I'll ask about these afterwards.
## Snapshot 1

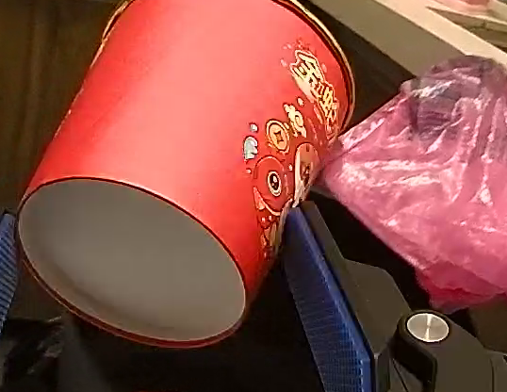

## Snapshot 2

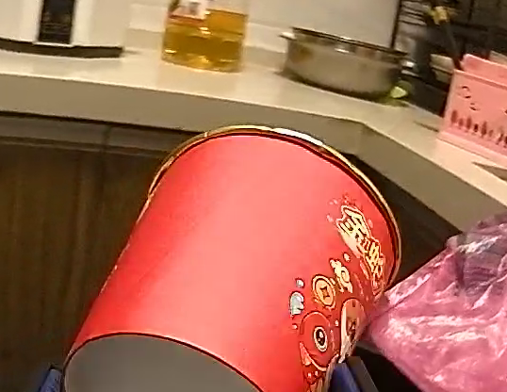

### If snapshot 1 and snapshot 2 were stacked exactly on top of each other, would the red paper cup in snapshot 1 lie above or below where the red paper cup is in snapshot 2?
Above

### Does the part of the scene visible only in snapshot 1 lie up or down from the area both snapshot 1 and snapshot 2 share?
Down

